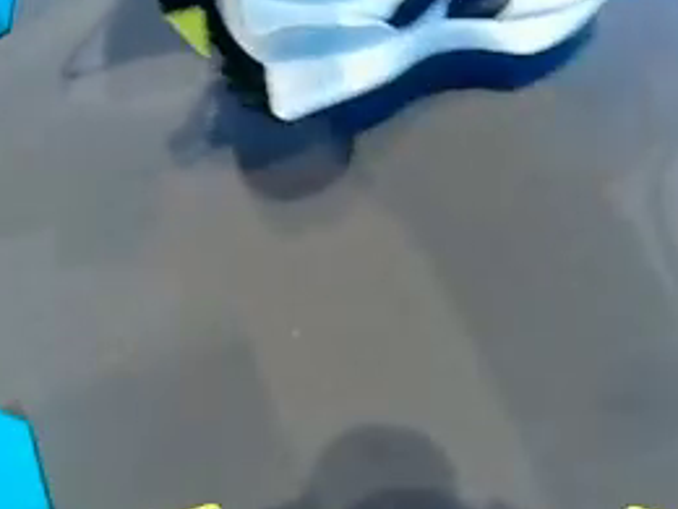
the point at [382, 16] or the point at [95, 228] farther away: The point at [95, 228].
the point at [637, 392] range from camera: 10in.
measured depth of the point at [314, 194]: 13in.
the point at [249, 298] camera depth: 12in.
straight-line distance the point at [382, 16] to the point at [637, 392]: 9in.
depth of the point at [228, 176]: 13in.
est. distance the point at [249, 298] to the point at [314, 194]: 3in.
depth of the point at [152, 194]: 13in.
